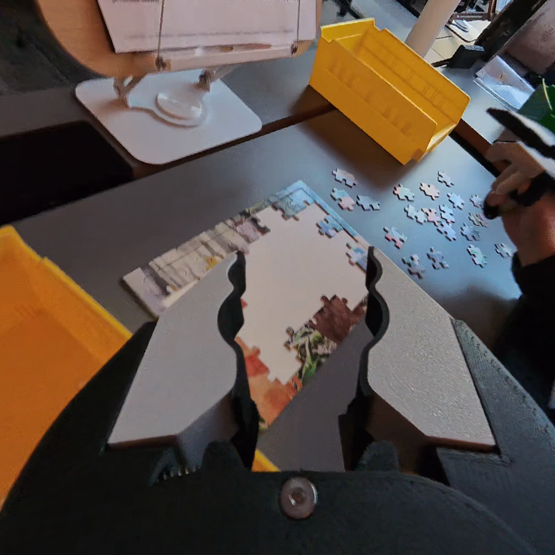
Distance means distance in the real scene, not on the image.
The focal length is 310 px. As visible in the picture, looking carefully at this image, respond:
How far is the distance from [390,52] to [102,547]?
0.874 metres

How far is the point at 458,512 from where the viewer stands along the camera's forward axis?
0.045 m

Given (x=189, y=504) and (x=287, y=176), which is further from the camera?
(x=287, y=176)

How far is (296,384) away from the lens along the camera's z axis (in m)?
0.337

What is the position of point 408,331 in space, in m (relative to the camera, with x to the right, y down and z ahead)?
(0.037, 0.015, 0.084)

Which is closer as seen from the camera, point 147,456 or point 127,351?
point 147,456

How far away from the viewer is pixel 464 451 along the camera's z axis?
56mm

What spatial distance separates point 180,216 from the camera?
15.78 inches

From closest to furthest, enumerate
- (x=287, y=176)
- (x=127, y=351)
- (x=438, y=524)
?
(x=438, y=524) < (x=127, y=351) < (x=287, y=176)

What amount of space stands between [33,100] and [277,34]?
31.6cm

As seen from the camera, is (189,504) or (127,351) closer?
(189,504)

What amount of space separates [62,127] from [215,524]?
19.69 inches

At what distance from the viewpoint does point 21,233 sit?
1.112 feet

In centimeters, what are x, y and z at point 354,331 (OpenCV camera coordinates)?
(10.1, 7.0, 39.0)

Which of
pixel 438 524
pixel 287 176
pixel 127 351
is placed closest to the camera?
pixel 438 524

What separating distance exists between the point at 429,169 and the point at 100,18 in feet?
1.922

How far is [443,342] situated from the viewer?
7.9cm

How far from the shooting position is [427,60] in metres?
0.883

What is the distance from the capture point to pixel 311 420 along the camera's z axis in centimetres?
32.3

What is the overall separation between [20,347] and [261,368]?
8.27 inches

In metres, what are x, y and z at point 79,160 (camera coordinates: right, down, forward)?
(-0.233, -0.139, 0.400)

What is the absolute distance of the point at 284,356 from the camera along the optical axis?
34.9cm

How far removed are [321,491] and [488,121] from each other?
1061mm
